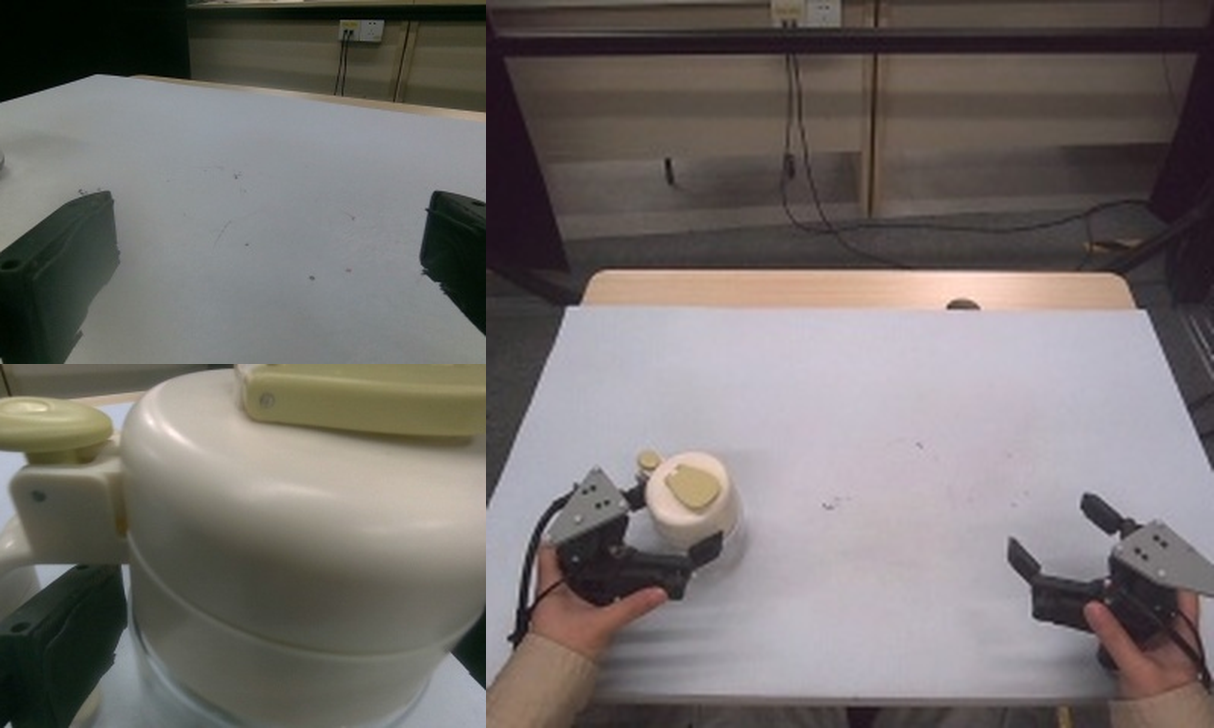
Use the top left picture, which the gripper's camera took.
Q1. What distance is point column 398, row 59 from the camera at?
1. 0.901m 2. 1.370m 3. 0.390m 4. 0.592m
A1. 2

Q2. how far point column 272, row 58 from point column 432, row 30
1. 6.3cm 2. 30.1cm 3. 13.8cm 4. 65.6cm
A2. 4

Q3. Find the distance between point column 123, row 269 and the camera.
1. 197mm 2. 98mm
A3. 1

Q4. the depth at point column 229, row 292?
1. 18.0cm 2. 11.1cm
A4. 1

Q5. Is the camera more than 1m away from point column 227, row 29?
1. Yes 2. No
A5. 1

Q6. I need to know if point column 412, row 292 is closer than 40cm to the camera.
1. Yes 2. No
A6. 1

